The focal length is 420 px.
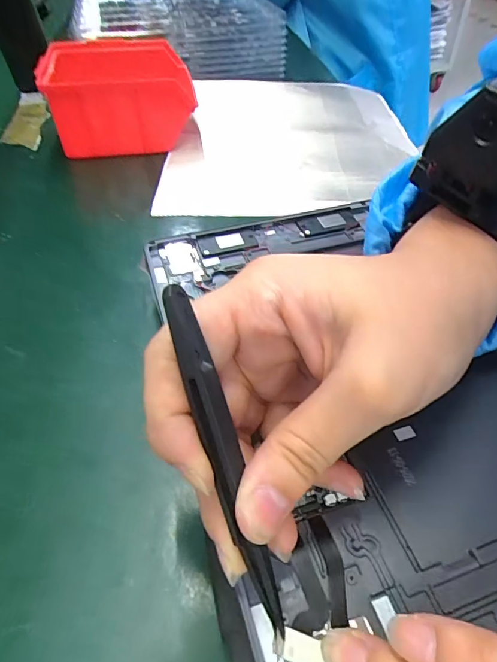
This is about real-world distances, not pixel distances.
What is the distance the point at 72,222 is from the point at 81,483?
21.2 cm

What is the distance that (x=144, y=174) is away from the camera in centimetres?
37.9

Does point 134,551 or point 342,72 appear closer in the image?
point 134,551

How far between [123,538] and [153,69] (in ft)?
1.463

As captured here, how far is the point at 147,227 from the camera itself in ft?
1.055

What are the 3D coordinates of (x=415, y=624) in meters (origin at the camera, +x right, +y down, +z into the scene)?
(0.045, 0.079, 0.114)

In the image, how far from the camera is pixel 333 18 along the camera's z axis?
0.734 m

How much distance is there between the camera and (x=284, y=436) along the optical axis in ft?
0.429

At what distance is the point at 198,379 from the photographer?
0.124m

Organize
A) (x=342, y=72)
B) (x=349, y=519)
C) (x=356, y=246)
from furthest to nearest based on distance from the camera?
1. (x=342, y=72)
2. (x=356, y=246)
3. (x=349, y=519)

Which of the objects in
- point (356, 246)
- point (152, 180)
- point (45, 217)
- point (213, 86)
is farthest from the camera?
point (213, 86)

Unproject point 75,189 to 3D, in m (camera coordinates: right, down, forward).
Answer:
(-0.148, -0.121, 0.362)

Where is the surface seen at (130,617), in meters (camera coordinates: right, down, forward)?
(-0.044, 0.108, 0.160)

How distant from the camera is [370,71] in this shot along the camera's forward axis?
2.809ft

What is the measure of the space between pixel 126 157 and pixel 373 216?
11.19 inches

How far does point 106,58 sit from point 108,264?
27.6cm

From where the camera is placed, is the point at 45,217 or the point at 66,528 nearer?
the point at 66,528

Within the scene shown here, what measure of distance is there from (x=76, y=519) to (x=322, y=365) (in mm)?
127

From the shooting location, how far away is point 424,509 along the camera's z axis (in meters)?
0.175

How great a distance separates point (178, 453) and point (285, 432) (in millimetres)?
33

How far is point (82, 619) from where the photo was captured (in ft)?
0.518

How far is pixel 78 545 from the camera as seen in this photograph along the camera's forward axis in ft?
0.573

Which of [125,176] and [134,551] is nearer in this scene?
[134,551]
